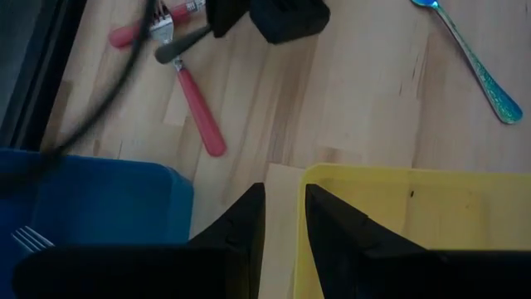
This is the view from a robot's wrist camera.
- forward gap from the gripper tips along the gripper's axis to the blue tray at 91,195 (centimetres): 14.8
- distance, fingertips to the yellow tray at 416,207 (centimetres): 19.3
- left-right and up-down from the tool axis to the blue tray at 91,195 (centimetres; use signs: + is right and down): (-19.4, 8.2)
